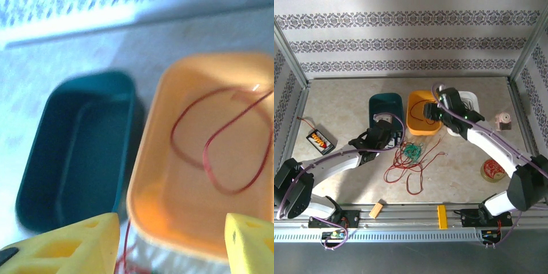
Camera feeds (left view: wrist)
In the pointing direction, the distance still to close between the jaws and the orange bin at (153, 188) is 17.3 cm.
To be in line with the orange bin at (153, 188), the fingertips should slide 2.3 cm left.
